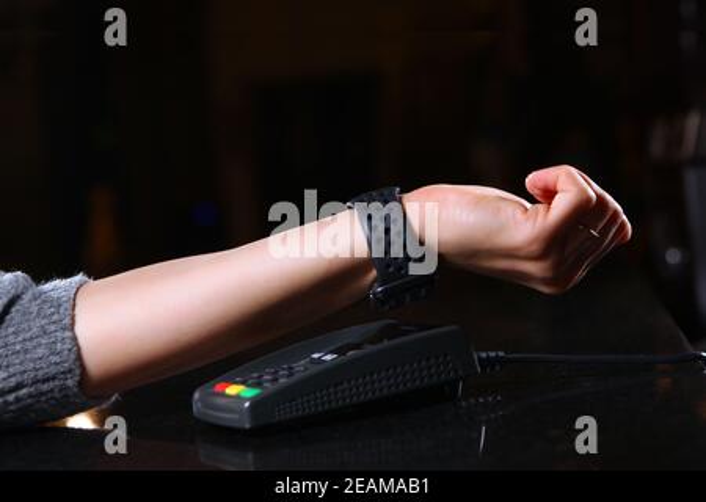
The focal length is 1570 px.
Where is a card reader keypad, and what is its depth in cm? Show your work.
Location: (258, 380)
Edges: (214, 391), (305, 367)
Apparent span = √((305 − 214)² + (391 − 367)²) = 94 px
Actual span ≈ 5.4 cm
Distance from the camera = focal length × actual span / apparent span = 1570 × 5.4 / 94 = 90.2 cm
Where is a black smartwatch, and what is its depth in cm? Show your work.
Location: (391, 250)
Edges: (375, 190), (405, 303)
Apparent span = √((405 − 375)² + (303 − 190)²) = 117 px
Actual span ≈ 7.0 cm
Distance from the camera = focal length × actual span / apparent span = 1570 × 7.0 / 117 = 93.9 cm
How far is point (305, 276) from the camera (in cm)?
95.1
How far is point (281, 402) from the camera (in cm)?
88.2
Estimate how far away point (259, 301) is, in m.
0.952
